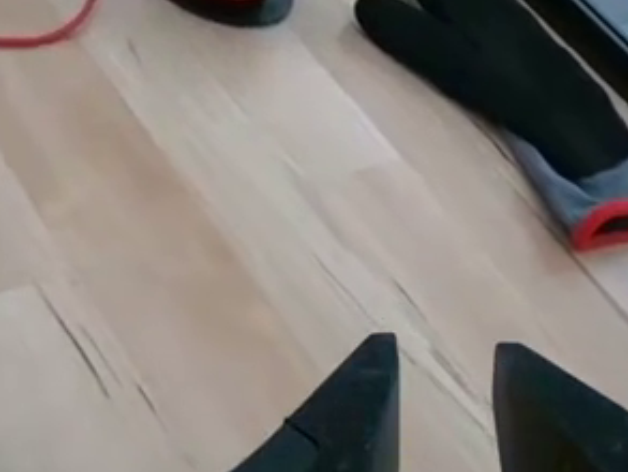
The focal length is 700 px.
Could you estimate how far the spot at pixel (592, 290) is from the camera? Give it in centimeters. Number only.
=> 26.2
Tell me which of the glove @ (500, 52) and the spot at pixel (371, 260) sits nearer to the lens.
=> spot at pixel (371, 260)
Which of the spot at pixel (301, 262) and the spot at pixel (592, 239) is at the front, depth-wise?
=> spot at pixel (301, 262)
